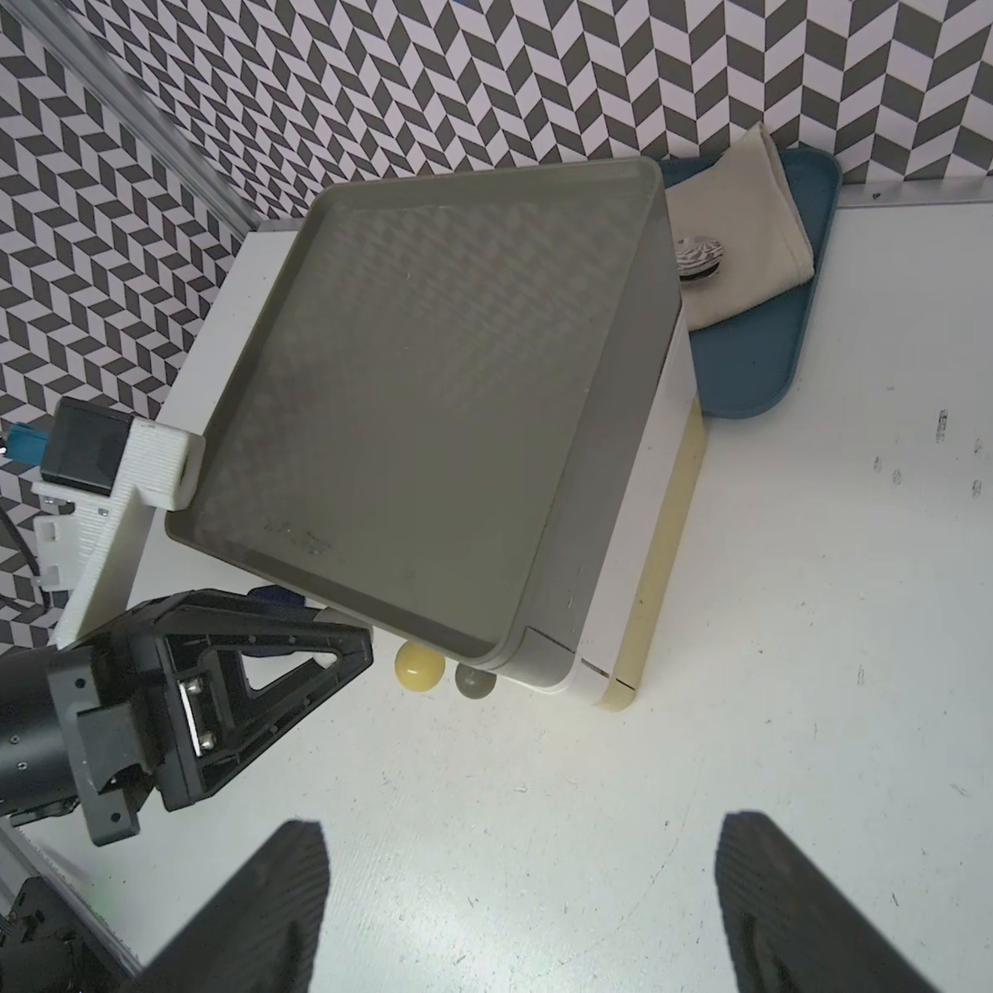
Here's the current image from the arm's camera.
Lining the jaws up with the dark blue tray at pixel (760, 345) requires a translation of 20 centimetres to the right and 1 centimetre up.
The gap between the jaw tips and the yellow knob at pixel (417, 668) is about 22 centimetres.
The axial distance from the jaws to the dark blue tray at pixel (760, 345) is 35 centimetres.
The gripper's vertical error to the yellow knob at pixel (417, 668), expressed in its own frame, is 12 centimetres down.
